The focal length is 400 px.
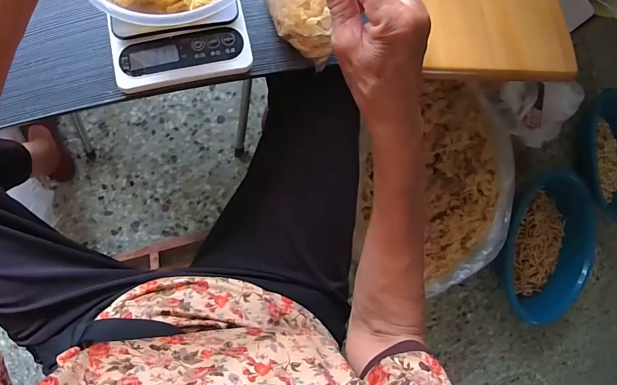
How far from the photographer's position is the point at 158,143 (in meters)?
0.854

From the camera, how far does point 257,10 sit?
15.39 inches

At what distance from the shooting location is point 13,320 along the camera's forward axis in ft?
1.240

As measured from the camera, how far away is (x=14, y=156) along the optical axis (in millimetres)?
591

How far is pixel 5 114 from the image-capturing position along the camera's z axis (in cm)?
32.2

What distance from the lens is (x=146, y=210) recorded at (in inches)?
33.47

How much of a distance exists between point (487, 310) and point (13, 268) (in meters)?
1.209

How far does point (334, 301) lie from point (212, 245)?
0.172m

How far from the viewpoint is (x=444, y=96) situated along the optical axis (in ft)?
2.771

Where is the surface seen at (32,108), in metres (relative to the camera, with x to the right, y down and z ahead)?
(-0.276, -0.088, 0.332)

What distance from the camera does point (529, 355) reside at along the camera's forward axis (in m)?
1.217

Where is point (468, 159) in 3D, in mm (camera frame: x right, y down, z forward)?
(371, -70, 867)

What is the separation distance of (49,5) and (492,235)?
85.8cm

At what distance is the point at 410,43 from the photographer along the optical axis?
249 mm

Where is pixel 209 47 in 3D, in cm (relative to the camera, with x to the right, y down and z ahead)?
(-9.1, -14.1, 36.4)
